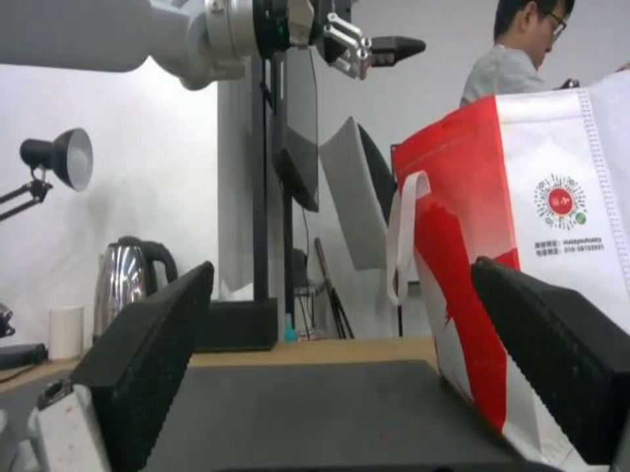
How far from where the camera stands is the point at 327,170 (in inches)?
83.70

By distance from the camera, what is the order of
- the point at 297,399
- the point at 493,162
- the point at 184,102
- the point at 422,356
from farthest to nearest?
the point at 184,102 → the point at 422,356 → the point at 297,399 → the point at 493,162

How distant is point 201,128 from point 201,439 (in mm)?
764

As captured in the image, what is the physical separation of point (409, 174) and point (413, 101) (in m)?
2.92

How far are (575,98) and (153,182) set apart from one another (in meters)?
1.02

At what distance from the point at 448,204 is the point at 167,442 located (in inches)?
15.68

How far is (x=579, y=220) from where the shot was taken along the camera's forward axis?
33.7 cm

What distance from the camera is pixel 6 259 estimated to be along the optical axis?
1016 mm

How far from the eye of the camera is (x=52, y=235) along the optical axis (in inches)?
39.80

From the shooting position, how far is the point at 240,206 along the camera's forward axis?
1.13 meters

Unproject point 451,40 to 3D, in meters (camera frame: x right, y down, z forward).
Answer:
(1.300, -1.447, 3.076)

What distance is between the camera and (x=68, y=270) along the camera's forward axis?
1.01 meters

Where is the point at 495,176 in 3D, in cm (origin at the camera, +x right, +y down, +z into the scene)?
(20.1, -5.3, 35.9)

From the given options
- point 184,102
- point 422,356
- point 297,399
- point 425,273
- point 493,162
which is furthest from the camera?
point 184,102

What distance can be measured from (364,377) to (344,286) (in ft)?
8.67

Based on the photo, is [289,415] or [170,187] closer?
[289,415]

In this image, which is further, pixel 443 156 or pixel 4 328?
pixel 4 328

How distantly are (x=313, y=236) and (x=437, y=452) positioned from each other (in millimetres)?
2976

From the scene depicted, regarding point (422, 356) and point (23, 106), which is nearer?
point (422, 356)

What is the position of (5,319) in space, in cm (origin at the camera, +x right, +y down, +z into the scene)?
(-77.4, 15.0, 77.9)

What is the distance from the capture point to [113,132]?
99.7 cm

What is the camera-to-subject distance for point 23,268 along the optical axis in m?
1.01

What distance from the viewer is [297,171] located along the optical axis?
1.11 m
